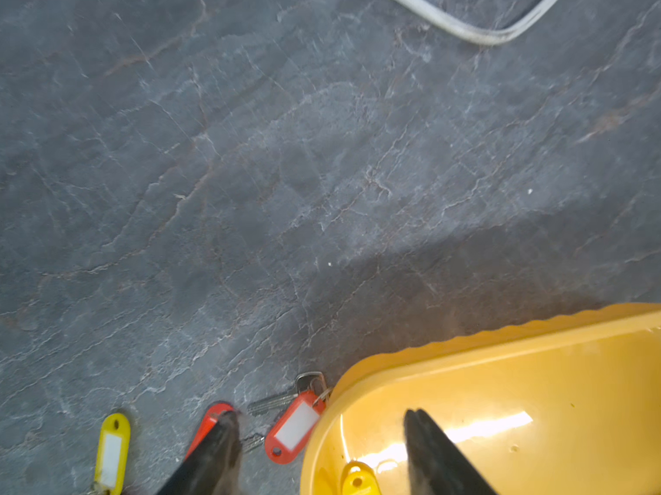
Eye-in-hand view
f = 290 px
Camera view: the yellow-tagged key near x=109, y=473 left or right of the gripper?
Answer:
left
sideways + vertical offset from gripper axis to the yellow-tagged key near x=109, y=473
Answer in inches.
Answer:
left by 5.2 inches, down by 4.2 inches
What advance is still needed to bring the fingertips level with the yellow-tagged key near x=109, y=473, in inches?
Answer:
about 1.7 inches
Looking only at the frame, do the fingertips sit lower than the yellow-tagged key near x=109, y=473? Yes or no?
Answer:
no
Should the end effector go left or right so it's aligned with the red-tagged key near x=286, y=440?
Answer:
left
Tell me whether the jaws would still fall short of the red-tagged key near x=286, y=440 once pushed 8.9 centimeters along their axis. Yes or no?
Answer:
no
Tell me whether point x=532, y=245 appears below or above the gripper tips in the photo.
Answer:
above
